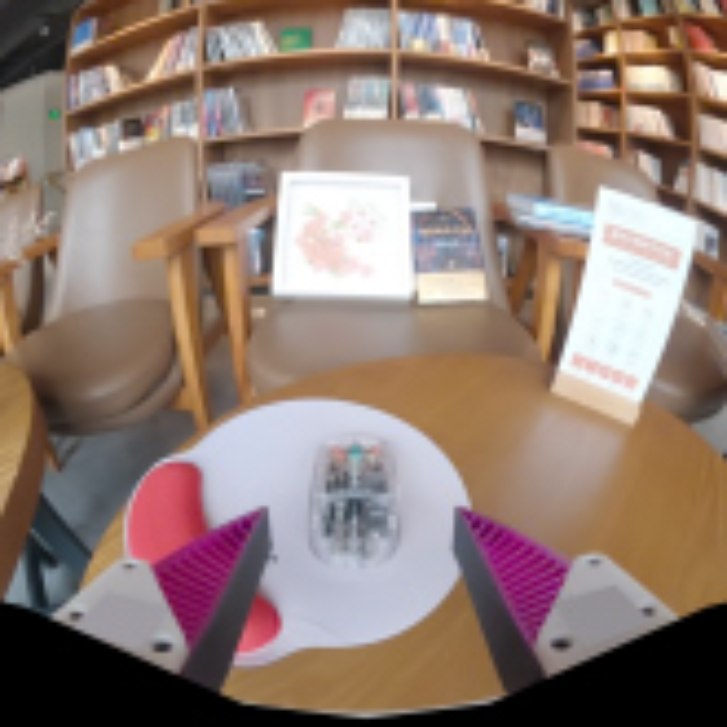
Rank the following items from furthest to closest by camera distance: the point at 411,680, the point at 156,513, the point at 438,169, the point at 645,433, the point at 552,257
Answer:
the point at 438,169, the point at 552,257, the point at 645,433, the point at 156,513, the point at 411,680

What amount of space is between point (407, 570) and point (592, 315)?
294 millimetres

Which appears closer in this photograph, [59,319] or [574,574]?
[574,574]

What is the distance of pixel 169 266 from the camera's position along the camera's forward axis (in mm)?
619

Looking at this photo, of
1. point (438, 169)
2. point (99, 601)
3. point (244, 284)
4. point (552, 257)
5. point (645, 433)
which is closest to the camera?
point (99, 601)

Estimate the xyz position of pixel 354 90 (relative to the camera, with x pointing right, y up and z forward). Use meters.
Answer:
(-0.042, 1.231, 1.416)

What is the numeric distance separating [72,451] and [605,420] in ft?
4.396

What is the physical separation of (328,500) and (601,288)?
311 mm

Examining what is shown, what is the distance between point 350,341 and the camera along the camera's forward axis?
660 mm

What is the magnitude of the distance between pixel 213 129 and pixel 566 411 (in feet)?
6.109

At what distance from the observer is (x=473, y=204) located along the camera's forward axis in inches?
33.64

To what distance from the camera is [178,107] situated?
4.596ft

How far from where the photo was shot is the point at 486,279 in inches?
32.59

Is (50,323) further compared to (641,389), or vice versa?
(50,323)

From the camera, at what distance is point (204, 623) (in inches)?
2.98

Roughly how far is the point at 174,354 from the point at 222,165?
132.4 centimetres

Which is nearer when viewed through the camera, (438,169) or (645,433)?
(645,433)

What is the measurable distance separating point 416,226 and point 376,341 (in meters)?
0.321

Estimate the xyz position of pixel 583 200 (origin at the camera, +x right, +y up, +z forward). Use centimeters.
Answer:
(59.0, 44.0, 84.4)

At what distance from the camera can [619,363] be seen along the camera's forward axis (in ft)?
1.095

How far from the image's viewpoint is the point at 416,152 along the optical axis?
84.3 centimetres

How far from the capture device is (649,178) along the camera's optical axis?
85.5 cm

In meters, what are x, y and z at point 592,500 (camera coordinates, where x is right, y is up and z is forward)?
(0.188, -0.111, 0.261)
